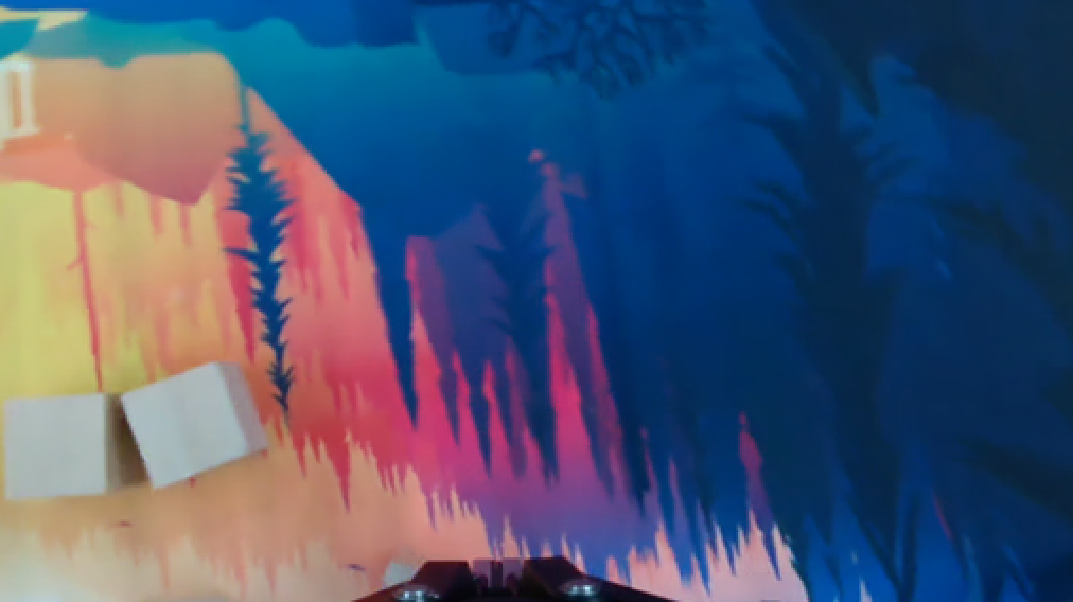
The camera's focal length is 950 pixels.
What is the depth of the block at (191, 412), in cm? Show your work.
Real size ≈ 3.0 cm
Endpoints: (178, 376), (212, 468)
Size in pixels = sqrt((212 - 178)^2 + (468 - 376)^2) = 98 px
Distance from the camera = focal length * real size / size in pixels = 950 * 3.0 / 98 = 29.1 cm
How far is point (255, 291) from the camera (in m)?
0.323
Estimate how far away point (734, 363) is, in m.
0.325
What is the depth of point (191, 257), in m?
0.324
